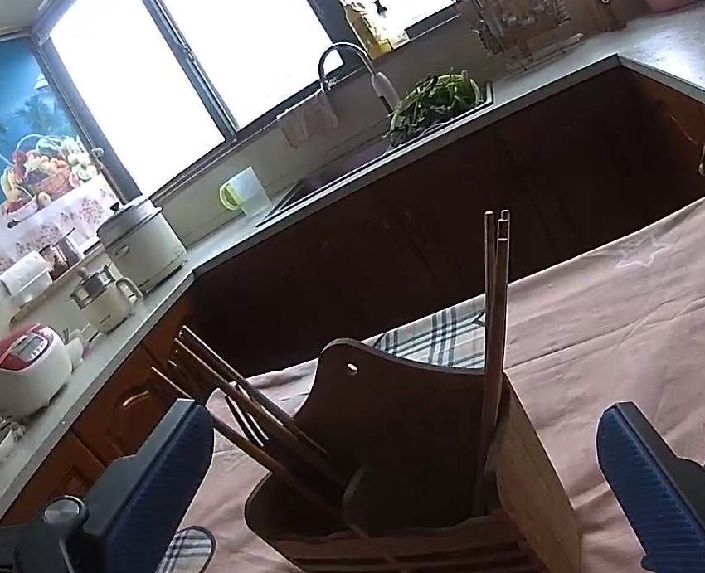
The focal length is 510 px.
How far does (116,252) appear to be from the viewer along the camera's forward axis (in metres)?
1.717

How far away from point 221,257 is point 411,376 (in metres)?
1.430

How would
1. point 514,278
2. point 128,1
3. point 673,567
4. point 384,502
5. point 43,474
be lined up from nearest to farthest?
1. point 673,567
2. point 384,502
3. point 43,474
4. point 514,278
5. point 128,1

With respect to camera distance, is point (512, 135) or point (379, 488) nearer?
point (379, 488)

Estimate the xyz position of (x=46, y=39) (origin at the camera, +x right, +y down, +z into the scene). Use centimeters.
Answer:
(-164.5, -125.0, 210.1)

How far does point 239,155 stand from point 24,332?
1137mm

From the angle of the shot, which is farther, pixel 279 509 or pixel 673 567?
pixel 279 509

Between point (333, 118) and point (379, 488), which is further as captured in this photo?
point (333, 118)

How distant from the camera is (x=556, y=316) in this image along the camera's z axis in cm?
47.1

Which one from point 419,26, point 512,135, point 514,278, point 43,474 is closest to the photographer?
point 43,474

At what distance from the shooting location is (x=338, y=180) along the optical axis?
147.1 cm

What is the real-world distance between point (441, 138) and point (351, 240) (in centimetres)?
39.1

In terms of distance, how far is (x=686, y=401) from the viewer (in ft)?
0.971

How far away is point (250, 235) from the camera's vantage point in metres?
1.546

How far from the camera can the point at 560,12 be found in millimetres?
1320

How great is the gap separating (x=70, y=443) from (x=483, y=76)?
1669mm

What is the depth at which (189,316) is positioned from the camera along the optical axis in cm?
158.4

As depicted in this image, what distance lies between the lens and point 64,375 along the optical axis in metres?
1.295

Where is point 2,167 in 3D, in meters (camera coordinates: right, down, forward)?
(-1.542, -0.490, 1.809)

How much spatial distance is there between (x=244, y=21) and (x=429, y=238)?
4.367 feet

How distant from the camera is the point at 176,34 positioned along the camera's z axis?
202.1 cm

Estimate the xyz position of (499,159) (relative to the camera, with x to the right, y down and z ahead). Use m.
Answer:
(0.372, -0.323, 1.238)

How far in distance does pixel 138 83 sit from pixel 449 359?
7.476 ft
